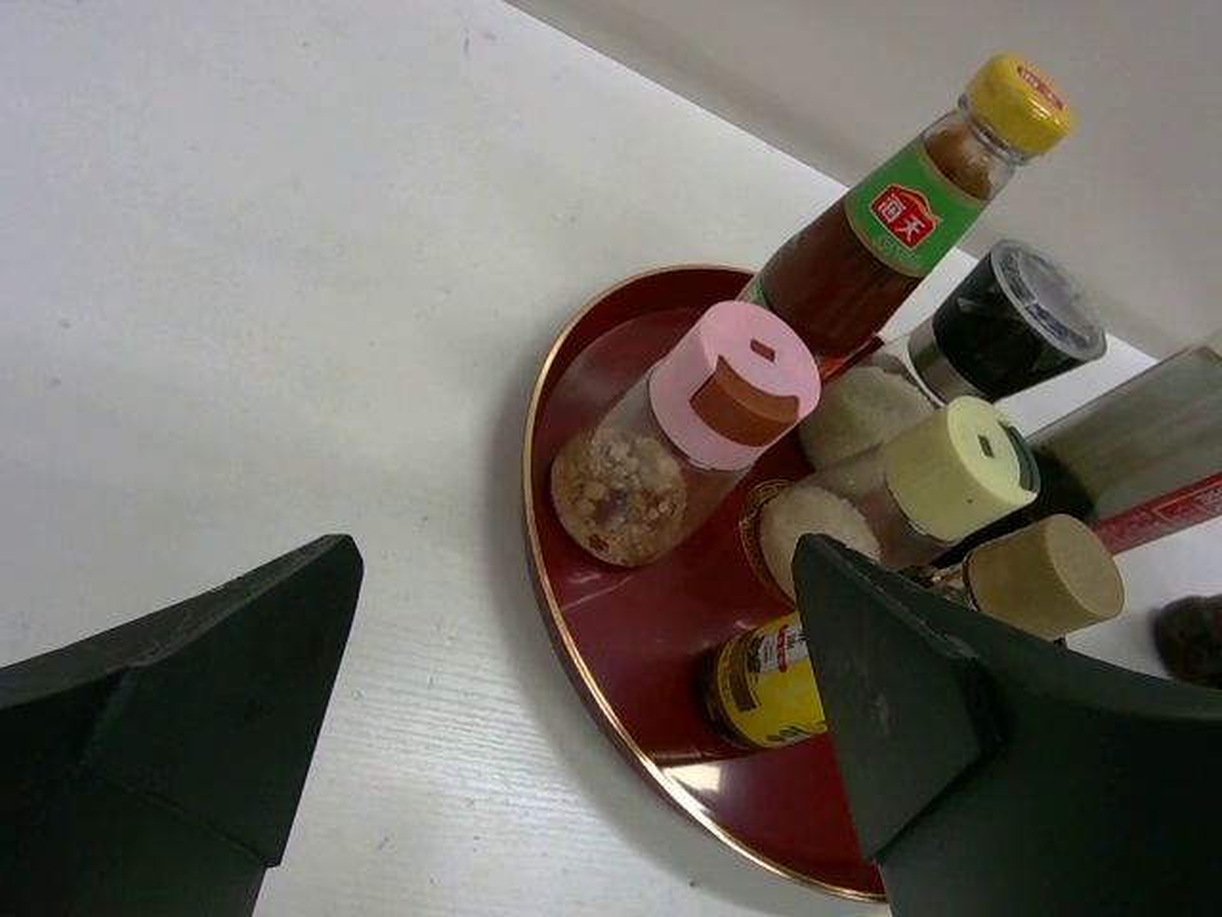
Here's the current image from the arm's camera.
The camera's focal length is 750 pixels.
| longest extent of the pink-topped shaker at (638, 478) | 11.4 cm |
| the pink-topped shaker at (638, 478) z-depth | 26.6 cm |
| the pink-topped shaker at (638, 478)_width | 5.0 cm |
